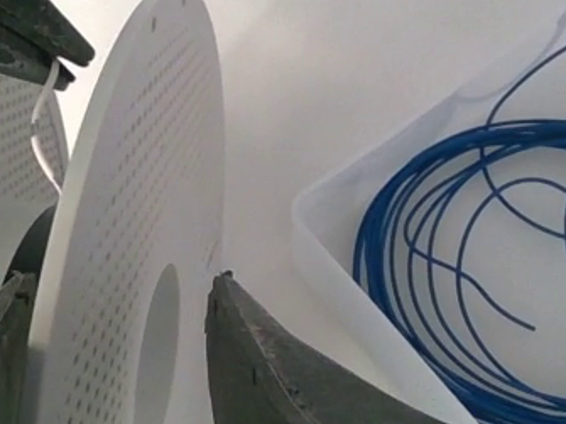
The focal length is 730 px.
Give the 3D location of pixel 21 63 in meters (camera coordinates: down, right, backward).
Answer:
(-0.029, -0.051, -0.135)

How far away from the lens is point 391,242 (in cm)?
30.5

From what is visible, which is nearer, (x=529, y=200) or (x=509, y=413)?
(x=509, y=413)

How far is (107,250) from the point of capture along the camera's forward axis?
0.121 m

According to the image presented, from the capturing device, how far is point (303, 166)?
0.324 m

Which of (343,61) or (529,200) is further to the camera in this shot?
(343,61)

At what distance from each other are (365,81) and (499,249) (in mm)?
92

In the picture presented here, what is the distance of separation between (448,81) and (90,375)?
0.835 feet

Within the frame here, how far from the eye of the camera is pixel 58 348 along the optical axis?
107 millimetres

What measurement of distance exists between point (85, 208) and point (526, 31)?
28.4 cm

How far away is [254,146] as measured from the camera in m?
0.328

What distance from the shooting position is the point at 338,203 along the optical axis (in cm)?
31.6

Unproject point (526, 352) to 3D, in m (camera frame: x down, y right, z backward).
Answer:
(0.052, 0.087, -0.293)

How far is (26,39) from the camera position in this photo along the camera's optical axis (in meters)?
0.133

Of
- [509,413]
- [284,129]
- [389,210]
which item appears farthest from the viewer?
[284,129]

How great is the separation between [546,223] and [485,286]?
0.116 ft

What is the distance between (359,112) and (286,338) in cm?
23.2

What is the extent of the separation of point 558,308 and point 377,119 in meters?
0.103

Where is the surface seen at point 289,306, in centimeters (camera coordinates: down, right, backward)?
(3.8, 0.2, -30.2)

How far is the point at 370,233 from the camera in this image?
30.3 cm

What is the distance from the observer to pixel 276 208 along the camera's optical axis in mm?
317

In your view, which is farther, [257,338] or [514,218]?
[514,218]

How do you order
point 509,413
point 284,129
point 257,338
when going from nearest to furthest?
1. point 257,338
2. point 509,413
3. point 284,129
